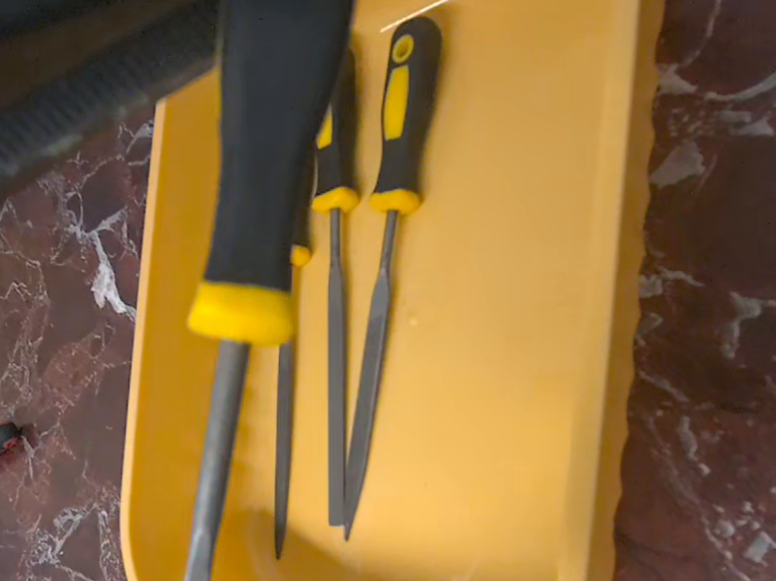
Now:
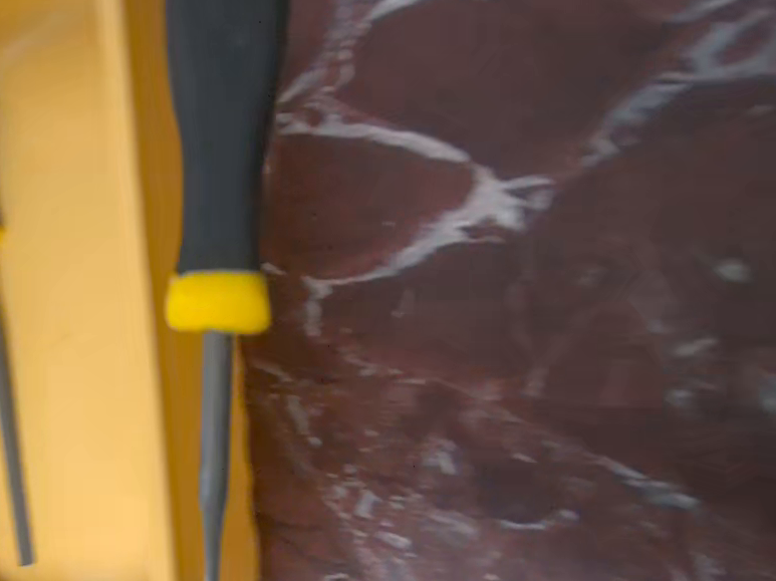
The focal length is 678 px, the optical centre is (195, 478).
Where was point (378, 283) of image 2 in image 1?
out of view
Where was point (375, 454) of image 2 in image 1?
out of view
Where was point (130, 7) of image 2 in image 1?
out of view
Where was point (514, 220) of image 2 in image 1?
out of view
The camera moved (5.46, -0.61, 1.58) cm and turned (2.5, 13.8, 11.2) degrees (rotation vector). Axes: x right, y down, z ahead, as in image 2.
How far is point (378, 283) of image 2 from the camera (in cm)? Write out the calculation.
In image 1: out of view, so can't triangulate
Depth ~ 18.6 cm
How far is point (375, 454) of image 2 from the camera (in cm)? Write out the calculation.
In image 1: out of view, so can't triangulate
Depth ~ 18.8 cm
